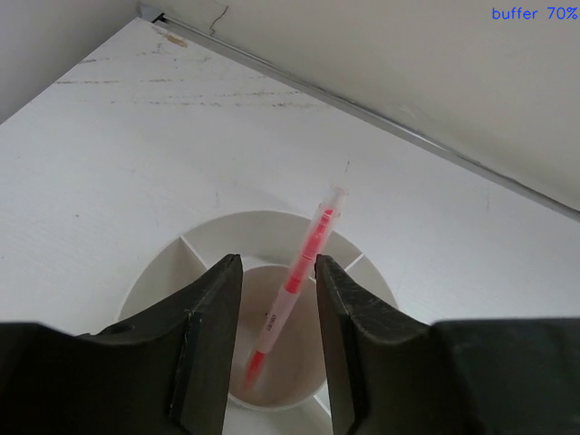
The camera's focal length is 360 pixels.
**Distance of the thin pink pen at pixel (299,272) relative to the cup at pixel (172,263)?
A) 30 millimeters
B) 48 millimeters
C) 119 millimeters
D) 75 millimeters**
D

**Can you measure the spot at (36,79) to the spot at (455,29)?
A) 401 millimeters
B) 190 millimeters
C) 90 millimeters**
A

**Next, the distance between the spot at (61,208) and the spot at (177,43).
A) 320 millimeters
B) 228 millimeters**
B

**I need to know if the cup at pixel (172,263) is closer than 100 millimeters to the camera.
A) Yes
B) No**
B

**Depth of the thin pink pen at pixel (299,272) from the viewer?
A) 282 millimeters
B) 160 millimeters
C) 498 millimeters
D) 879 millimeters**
B

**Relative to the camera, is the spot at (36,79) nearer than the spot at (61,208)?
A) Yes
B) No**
B

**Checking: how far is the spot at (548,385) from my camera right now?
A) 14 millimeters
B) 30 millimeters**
B

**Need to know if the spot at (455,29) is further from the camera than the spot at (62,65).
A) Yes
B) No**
B

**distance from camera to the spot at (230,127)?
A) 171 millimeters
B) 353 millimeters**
B

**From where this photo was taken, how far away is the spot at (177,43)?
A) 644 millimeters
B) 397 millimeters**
B

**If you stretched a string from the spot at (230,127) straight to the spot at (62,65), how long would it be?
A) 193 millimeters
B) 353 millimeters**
A

